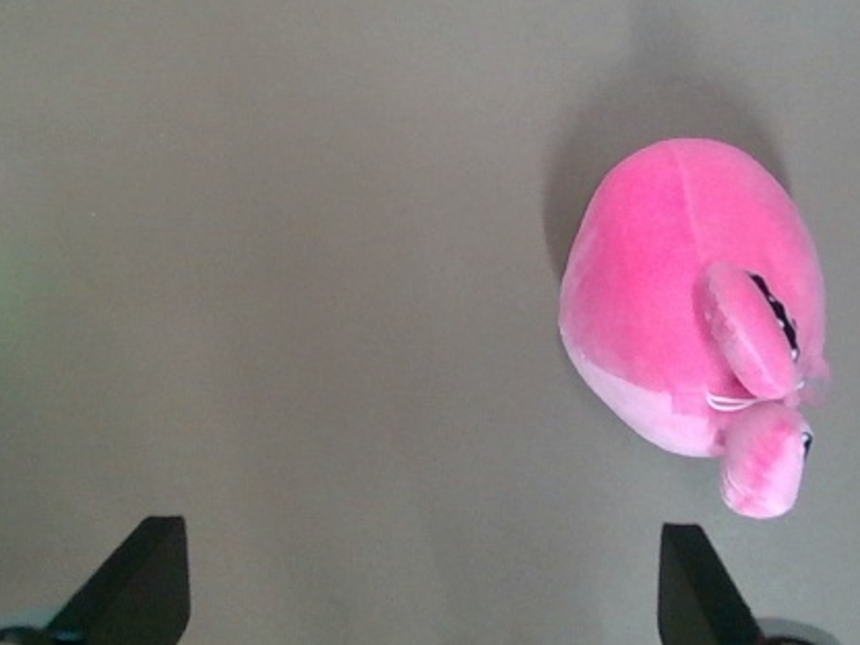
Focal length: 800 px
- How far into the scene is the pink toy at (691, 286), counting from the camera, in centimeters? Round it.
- 39 centimeters
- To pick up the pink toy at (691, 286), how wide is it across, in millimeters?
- 143 millimeters
